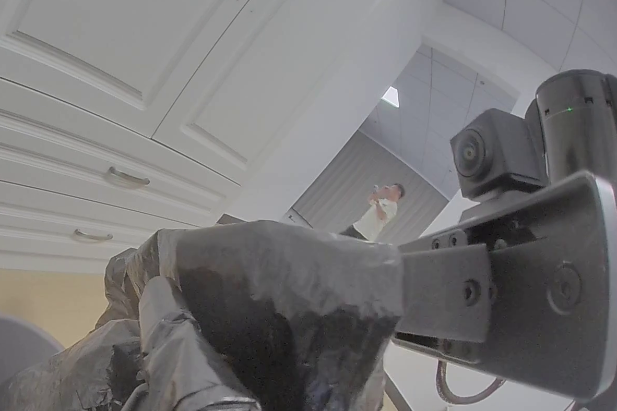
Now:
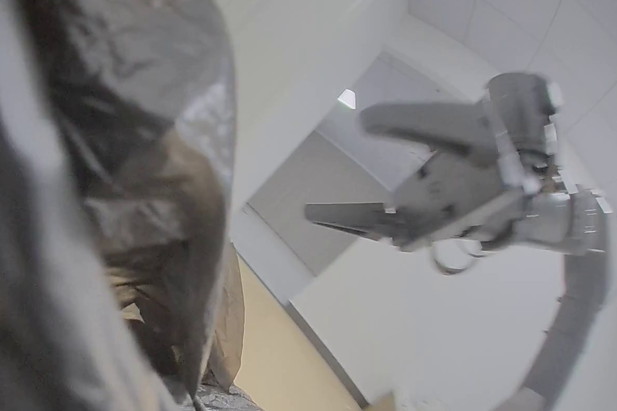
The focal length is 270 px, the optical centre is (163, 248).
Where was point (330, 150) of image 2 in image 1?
[377, 152]
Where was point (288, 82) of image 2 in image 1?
[324, 78]
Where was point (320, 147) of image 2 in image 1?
[366, 150]
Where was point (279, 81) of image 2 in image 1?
[314, 77]
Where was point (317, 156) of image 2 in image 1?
[364, 159]
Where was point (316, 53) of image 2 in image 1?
[350, 46]
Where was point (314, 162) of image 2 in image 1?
[361, 165]
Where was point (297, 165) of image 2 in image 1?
[343, 169]
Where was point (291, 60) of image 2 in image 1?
[324, 54]
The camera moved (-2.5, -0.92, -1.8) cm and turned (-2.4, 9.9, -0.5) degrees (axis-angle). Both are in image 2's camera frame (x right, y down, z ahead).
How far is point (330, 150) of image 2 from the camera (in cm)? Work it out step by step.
Same point in image 1: (377, 152)
Lens distortion: too large to triangulate
Depth by eye ≈ 537.0 cm
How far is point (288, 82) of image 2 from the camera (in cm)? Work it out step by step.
Same point in image 1: (324, 78)
Lens distortion: too large to triangulate
Depth by eye ≈ 69.7 cm
